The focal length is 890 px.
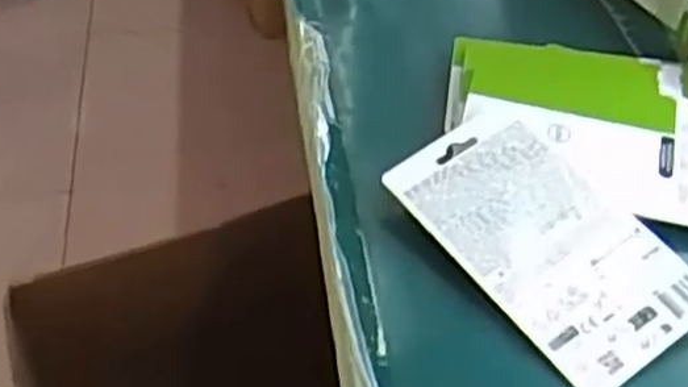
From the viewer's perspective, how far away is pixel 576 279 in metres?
0.497

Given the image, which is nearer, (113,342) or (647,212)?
(647,212)

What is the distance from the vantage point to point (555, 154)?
1.823ft

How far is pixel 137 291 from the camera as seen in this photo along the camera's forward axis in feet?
3.087

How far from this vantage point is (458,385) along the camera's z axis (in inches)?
18.45

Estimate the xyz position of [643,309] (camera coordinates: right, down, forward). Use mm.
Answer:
(163, 63, 485)

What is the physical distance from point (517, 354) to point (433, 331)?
4.9 centimetres

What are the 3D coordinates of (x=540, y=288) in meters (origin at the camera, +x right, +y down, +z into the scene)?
(0.108, 0.053, 0.495)

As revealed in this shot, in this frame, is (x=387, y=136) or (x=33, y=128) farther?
(x=33, y=128)

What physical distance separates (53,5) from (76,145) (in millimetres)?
327

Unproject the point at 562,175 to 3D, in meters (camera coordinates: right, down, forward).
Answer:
(0.134, -0.011, 0.544)

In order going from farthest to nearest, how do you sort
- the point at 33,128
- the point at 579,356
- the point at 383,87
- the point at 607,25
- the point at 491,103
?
the point at 33,128
the point at 607,25
the point at 383,87
the point at 491,103
the point at 579,356

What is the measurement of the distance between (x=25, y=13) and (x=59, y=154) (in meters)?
0.335

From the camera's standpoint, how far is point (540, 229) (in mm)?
519

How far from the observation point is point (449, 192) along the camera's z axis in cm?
53.7

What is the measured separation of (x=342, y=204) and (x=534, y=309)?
0.140m

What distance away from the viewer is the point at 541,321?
1.586 feet

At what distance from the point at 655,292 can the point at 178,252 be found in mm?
536

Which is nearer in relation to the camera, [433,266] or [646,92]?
[433,266]

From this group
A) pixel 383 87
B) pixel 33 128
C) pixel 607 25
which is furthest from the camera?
pixel 33 128

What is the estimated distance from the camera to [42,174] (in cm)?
213.2

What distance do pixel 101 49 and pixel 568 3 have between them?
1.428 meters

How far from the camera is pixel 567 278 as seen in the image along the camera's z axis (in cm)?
49.8
